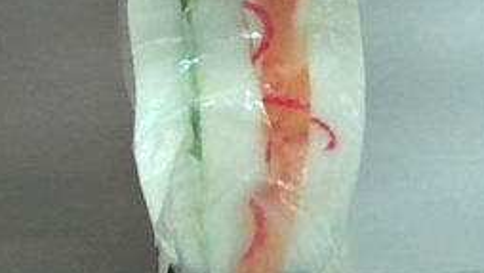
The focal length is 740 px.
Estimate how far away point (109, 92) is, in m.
0.335
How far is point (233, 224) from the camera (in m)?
0.144
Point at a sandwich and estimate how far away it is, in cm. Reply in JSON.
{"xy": [244, 134], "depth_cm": 15.2}
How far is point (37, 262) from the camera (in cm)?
35.7
